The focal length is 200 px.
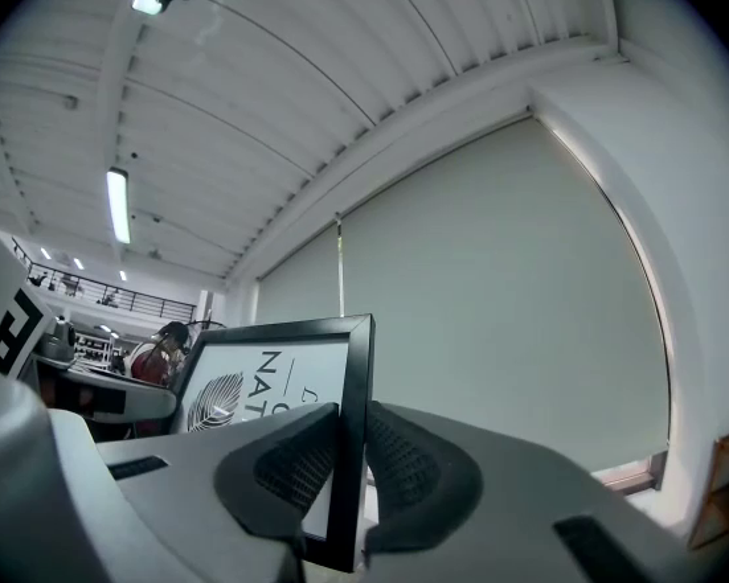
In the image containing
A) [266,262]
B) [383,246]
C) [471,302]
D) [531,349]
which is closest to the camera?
[531,349]

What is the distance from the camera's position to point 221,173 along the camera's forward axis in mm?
1768

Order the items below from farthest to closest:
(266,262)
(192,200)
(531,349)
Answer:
(266,262) > (192,200) > (531,349)

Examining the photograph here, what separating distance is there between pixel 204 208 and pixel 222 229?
18.22 inches

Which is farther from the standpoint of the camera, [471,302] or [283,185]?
[283,185]

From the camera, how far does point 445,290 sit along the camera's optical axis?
1.197 metres

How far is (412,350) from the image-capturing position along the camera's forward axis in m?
1.218

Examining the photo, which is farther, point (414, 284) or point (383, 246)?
point (383, 246)

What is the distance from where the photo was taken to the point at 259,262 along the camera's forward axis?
2941mm

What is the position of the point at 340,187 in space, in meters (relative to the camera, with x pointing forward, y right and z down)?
(1.915, -0.231, -1.067)

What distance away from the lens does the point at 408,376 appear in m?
1.183

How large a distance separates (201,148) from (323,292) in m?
1.999

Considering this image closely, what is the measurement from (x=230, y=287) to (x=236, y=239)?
1.358 meters

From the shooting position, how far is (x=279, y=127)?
58.67 inches

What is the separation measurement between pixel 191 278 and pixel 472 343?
15.494 ft

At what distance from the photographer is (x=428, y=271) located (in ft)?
4.285

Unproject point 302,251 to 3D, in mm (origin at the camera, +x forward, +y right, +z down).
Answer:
(2501, -799, -520)

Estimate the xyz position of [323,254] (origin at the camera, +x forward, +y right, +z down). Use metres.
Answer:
(2.156, -0.447, -0.410)

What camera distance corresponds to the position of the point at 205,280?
3.498 m

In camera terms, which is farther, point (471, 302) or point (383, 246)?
point (383, 246)

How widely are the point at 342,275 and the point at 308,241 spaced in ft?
3.041

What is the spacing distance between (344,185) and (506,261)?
1.603 m

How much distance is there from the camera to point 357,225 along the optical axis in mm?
1915
